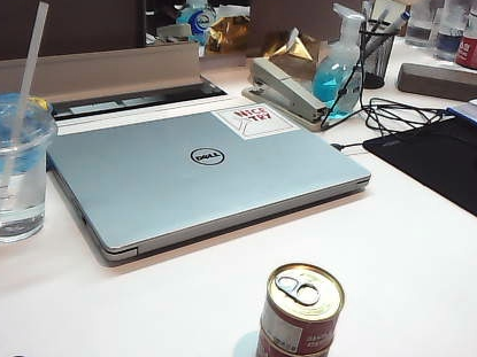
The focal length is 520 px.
The physical width of the gold lid at [301, 288] comes out to 5.3 centimetres.
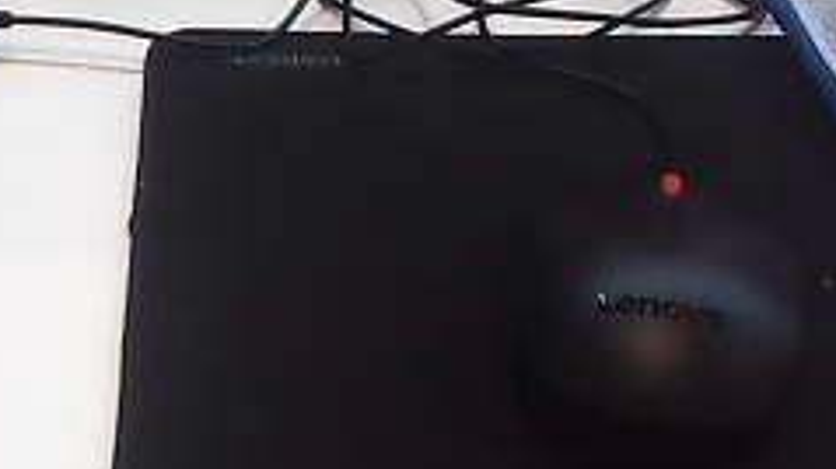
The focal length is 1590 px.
The physical width of the mouse at [652, 302] comes out to 6.1 centimetres.
